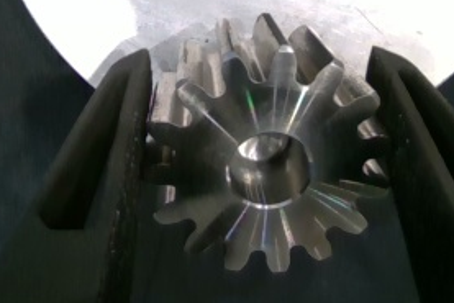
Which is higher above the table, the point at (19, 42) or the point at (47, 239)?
the point at (47, 239)
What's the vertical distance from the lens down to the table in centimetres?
14.3 centimetres
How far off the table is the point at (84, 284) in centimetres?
8.6 centimetres
